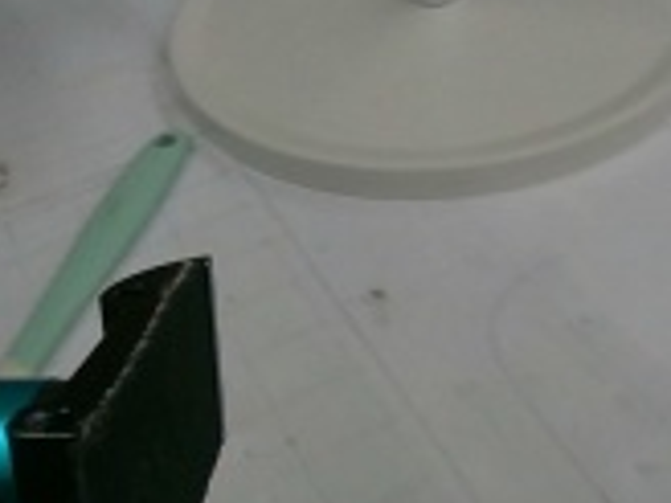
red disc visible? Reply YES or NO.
NO
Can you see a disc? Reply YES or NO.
YES
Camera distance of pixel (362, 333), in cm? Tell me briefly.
24.4 centimetres.
